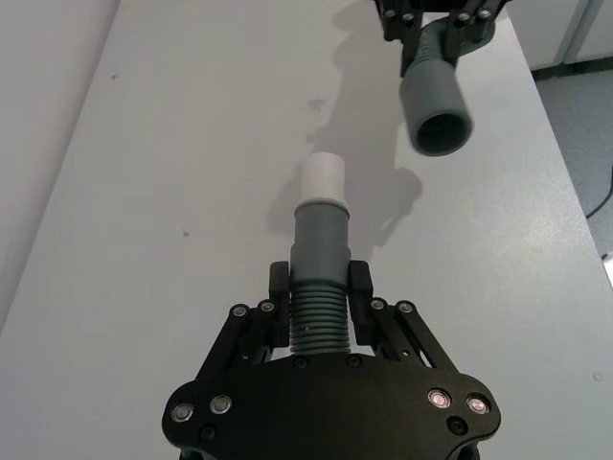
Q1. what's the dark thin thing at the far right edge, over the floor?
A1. Looks like a cable.

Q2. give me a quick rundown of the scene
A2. A black gripper at the bottom holds a grey ribbed tube with a white end, pointing away over a white surface. A second black gripper at the upper right holds another grey tube with its open end facing the camera. Grey floor shows past the right edge of the surface.

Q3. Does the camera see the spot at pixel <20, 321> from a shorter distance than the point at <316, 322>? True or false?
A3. false

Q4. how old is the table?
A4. Can't tell from the photo.

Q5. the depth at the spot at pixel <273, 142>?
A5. 37.8 cm

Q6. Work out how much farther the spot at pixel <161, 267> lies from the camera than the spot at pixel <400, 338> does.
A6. 20.6 cm

